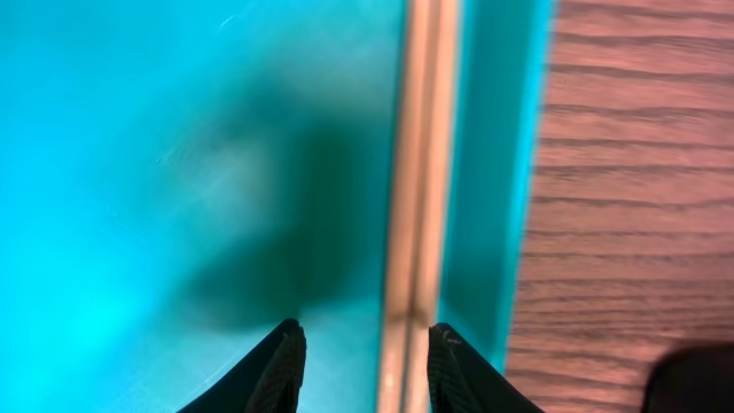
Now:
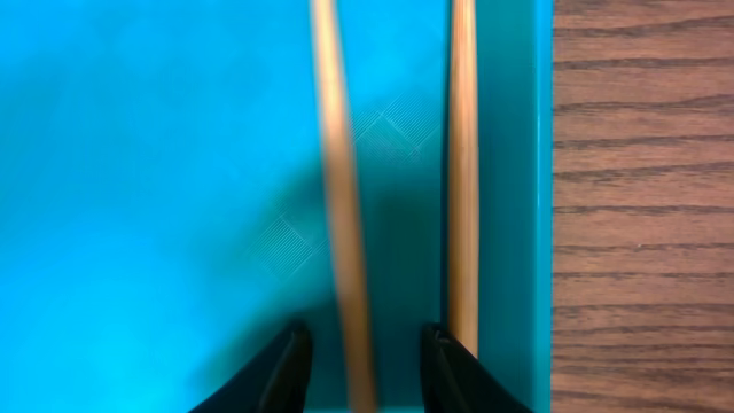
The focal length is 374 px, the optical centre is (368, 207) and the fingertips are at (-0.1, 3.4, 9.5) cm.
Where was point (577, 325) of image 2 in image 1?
[525, 295]
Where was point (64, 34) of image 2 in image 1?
out of view
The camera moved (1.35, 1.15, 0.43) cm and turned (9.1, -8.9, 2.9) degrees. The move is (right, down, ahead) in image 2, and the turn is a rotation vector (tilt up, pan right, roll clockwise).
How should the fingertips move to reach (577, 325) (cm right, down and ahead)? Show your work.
Match in image 1: (525, 295)
Lens distortion: small
Corrected for the turn = (525, 295) rotated by (-9.1, 8.9, -2.9) degrees = (617, 361)
Disparity in x = 617 - 577 = 40 px
Pixels from centre = 617 - 368 = 249 px
Depth = (focal length * move right - pixels from centre * move ahead) / disparity = (374 * 1.35 - 249 * 0.43) / 40 = (504.9 - 107.07) / 40 = 397.83 / 40 = 9.9 cm
Right of the camera = (x - centre x) * depth / focal length = (577 - 368) * 9.9 / 374 = 5.5 cm
Down from the camera = (y - centre y) * depth / focal length = (325 - 207) * 9.9 / 374 = 3.1 cm
Offset = (right, down, depth) - fingertips = (5.5, 3.1, 9.9) - (-0.1, 3.4, 9.5) = (5.6, -0.3, 0.4) cm
Between the fingers? no
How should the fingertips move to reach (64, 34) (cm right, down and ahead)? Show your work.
Match in image 1: out of view, so can't triangulate
Depth by eye ~ 9.9 cm
Right of the camera = (x - centre x) * depth / focal length = (64 - 368) * 9.9 / 374 = -8.0 cm
Down from the camera = (y - centre y) * depth / focal length = (34 - 207) * 9.9 / 374 = -4.6 cm
Offset = (right, down, depth) - fingertips = (-8.0, -4.6, 9.9) - (-0.1, 3.4, 9.5) = (-7.9, -8.0, 0.4) cm
Between the fingers? no
